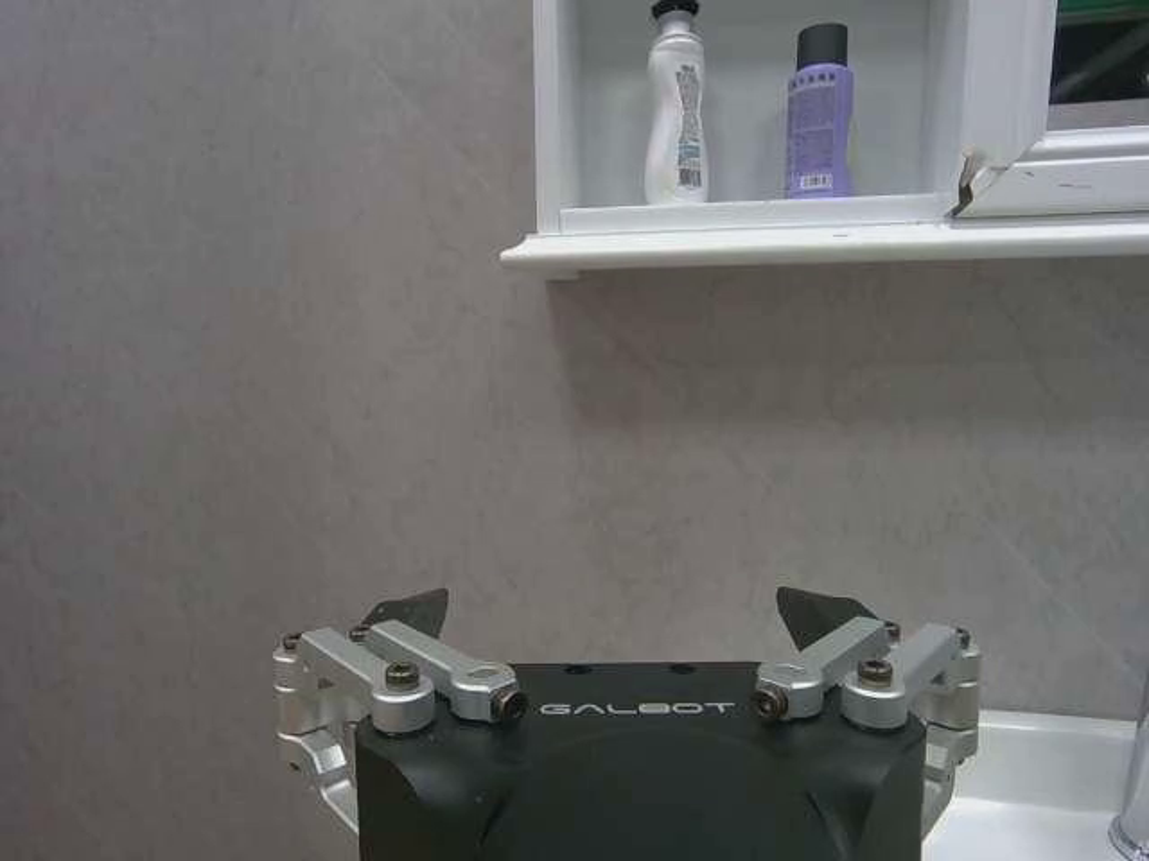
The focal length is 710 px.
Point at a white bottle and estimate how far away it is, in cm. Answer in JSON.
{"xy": [677, 106], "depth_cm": 48.8}
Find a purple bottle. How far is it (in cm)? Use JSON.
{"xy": [821, 112], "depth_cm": 47.0}
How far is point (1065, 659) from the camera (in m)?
0.562
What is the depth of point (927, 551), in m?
0.569
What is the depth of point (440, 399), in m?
0.631
